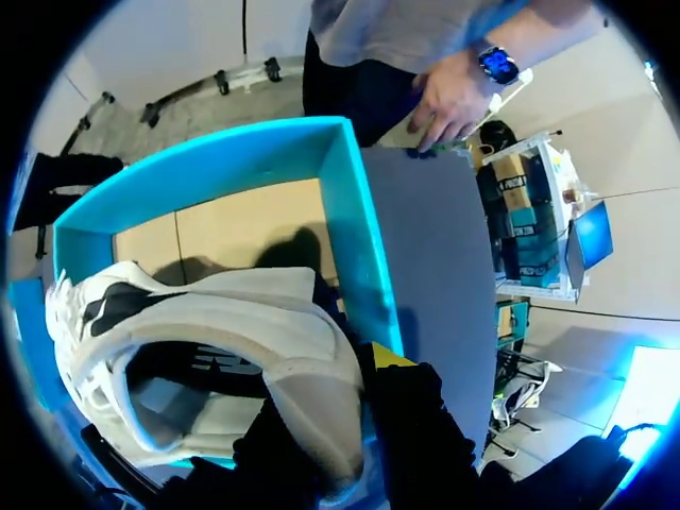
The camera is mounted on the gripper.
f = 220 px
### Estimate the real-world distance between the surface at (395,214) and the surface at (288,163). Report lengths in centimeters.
18.1 centimetres

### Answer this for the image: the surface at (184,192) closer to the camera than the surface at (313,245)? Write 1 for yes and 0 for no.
1

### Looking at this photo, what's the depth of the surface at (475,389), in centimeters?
39.7 centimetres

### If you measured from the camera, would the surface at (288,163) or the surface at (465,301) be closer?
the surface at (288,163)

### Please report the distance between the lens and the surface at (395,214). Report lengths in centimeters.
33.5 centimetres

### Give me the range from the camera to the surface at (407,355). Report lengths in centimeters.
33.9 centimetres

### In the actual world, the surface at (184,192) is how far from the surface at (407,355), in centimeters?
39.6 centimetres

